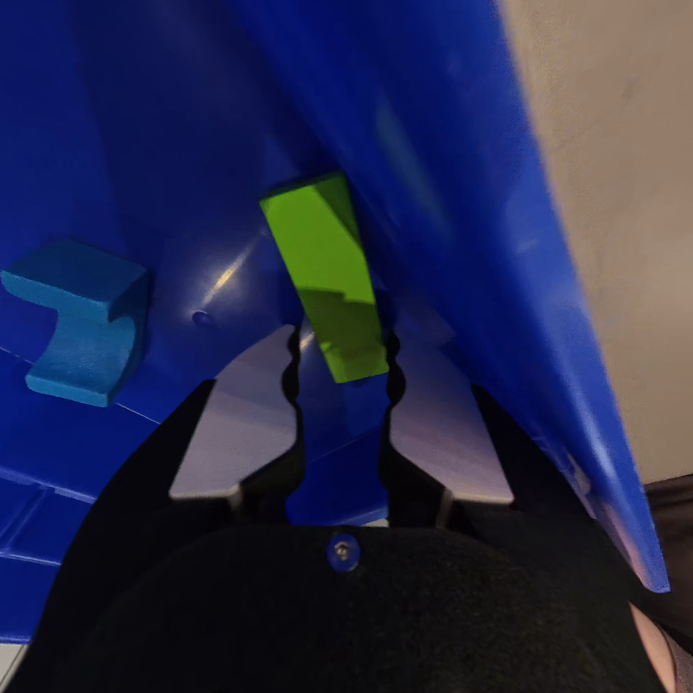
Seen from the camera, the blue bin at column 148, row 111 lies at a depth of 9.3 cm.
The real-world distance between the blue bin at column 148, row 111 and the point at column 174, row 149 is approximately 1.1 cm.
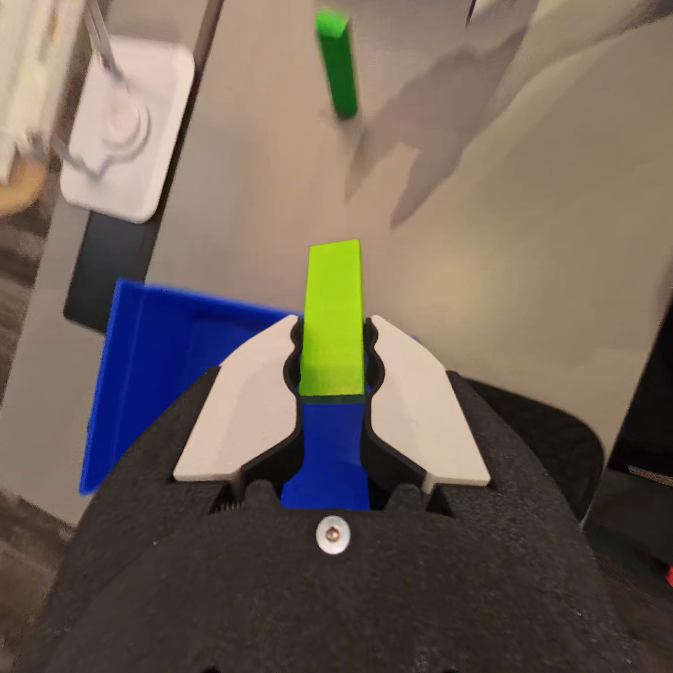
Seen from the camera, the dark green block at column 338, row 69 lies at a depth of 27.8 cm.
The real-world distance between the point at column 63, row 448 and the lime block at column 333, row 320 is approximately 50.6 cm.
